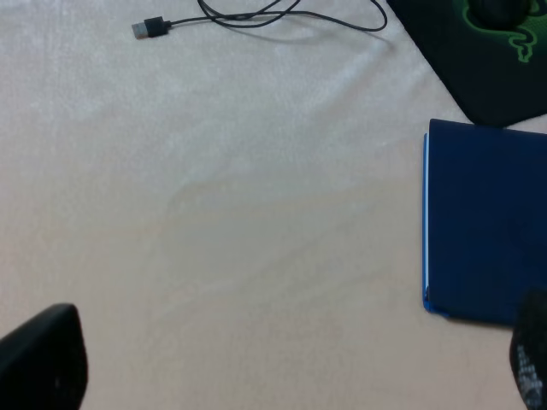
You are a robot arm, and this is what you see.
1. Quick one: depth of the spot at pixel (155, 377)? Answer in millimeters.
334 mm
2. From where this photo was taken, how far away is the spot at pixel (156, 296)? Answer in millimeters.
361 mm
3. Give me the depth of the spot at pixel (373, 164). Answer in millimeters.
420 mm
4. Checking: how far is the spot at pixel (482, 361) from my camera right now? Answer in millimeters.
342 mm
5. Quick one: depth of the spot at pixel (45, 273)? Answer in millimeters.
368 mm
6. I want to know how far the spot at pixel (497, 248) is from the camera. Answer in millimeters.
370 mm
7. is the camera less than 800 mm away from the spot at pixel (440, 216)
yes
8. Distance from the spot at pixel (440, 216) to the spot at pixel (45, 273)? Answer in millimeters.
285 mm
